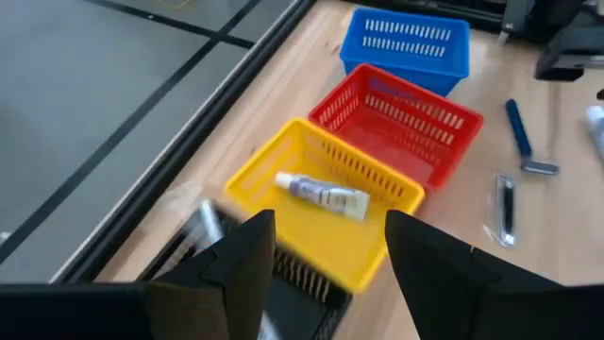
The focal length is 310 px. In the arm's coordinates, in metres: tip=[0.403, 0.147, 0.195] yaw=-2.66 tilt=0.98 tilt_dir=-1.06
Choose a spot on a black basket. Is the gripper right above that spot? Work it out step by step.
Black basket: at (307, 303)
Going straight down, the gripper lands at: (327, 320)
Gap right in the image ≈ -0.018 m
Gap up in the image ≈ 0.018 m
Image right, in the arm's axes = (cos(yaw), sin(yaw)) = (cos(-2.66), sin(-2.66)) = (-0.886, -0.463)
Image up, in the arm's axes = (-sin(yaw), cos(yaw)) = (0.463, -0.886)
Move = gap right · image right + gap up · image up = -0.018 · (-0.886, -0.463) + 0.018 · (0.463, -0.886) = (0.024, -0.008) m
Target = tip + move = (0.403, 0.147) + (0.024, -0.008) = (0.427, 0.139) m
Distance to move = √(0.024² + (-0.008)²) = 0.025 m
Lined up (within 0.02 m)? 0.025 ≥ 0.02, so no
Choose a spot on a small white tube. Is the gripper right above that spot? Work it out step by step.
Small white tube: at (343, 199)
Going straight down, the gripper lands at: (327, 320)
Gap right in the image ≈ 0.019 m
Gap up in the image ≈ 0.111 m
Image right, in the arm's axes = (cos(yaw), sin(yaw)) = (cos(-2.66), sin(-2.66)) = (-0.886, -0.463)
Image up, in the arm's axes = (-sin(yaw), cos(yaw)) = (0.463, -0.886)
Move = gap right · image right + gap up · image up = 0.019 · (-0.886, -0.463) + 0.111 · (0.463, -0.886) = (0.035, -0.107) m
Target = tip + move = (0.403, 0.147) + (0.035, -0.107) = (0.438, 0.040) m
Distance to move = √(0.035² + (-0.107)²) = 0.113 m
Lined up (within 0.02 m)? 0.113 ≥ 0.02, so no
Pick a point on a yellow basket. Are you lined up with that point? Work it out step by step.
Yellow basket: at (338, 242)
Going straight down, the gripper lands at: (327, 320)
Gap right in the image ≈ 0.014 m
Gap up in the image ≈ 0.076 m
Image right, in the arm's axes = (cos(yaw), sin(yaw)) = (cos(-2.66), sin(-2.66)) = (-0.886, -0.463)
Image up, in the arm's axes = (-sin(yaw), cos(yaw)) = (0.463, -0.886)
Move = gap right · image right + gap up · image up = 0.014 · (-0.886, -0.463) + 0.076 · (0.463, -0.886) = (0.023, -0.074) m
Target = tip + move = (0.403, 0.147) + (0.023, -0.074) = (0.426, 0.073) m
Distance to move = √(0.023² + (-0.074)²) = 0.077 m
Lined up (within 0.02 m)? 0.077 ≥ 0.02, so no
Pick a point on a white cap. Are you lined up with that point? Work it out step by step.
White cap: at (284, 178)
Going straight down, the gripper lands at: (327, 320)
Gap right in the image ≈ -0.041 m
Gap up in the image ≈ 0.140 m
Image right, in the arm's axes = (cos(yaw), sin(yaw)) = (cos(-2.66), sin(-2.66)) = (-0.886, -0.463)
Image up, in the arm's axes = (-sin(yaw), cos(yaw)) = (0.463, -0.886)
Move = gap right · image right + gap up · image up = -0.041 · (-0.886, -0.463) + 0.140 · (0.463, -0.886) = (0.101, -0.105) m
Target = tip + move = (0.403, 0.147) + (0.101, -0.105) = (0.504, 0.042) m
Distance to move = √(0.101² + (-0.105)²) = 0.146 m
Lined up (within 0.02 m)? 0.146 ≥ 0.02, so no
